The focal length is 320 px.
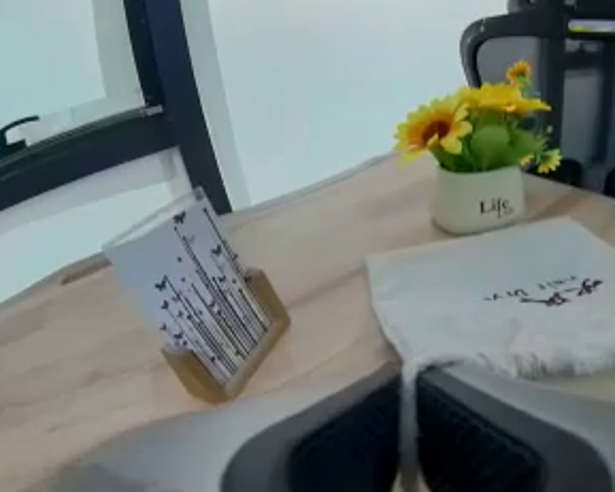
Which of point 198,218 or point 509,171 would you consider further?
point 509,171

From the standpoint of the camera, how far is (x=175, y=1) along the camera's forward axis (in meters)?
0.578

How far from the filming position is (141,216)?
83.0cm

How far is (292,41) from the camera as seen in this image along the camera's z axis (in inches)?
30.85

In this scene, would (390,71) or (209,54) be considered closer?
(209,54)

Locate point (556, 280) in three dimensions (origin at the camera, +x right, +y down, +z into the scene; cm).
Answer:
(22.4, 3.9, 23.9)

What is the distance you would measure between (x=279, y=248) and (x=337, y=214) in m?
0.108

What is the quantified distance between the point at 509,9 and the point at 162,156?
82.0 cm

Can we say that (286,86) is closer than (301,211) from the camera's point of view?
No

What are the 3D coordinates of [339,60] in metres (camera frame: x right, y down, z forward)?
(0.073, -0.541, 0.849)

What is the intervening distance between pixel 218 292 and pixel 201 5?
760 millimetres

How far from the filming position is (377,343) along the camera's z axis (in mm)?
265

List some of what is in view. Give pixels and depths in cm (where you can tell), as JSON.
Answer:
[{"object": "flower pot", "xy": [484, 203], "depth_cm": 32.9}, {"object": "drawstring", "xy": [409, 433]}]

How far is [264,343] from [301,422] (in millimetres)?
223

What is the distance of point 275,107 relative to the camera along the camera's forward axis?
0.852m

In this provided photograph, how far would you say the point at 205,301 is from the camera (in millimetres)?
259

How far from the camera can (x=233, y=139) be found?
0.851m

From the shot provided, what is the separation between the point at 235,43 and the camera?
2.438 feet
